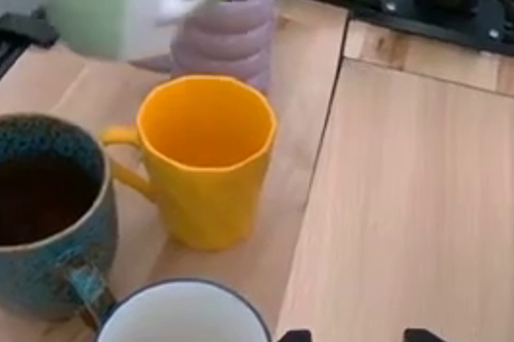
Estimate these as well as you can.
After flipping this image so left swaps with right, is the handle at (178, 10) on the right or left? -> right
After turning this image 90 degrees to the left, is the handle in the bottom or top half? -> bottom
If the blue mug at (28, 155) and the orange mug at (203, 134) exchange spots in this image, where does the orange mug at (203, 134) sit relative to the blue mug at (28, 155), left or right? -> left
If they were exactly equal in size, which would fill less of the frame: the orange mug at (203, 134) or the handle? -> the orange mug
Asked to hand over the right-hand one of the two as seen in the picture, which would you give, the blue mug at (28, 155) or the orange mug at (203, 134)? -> the orange mug
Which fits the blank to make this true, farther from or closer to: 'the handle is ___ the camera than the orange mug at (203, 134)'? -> closer to
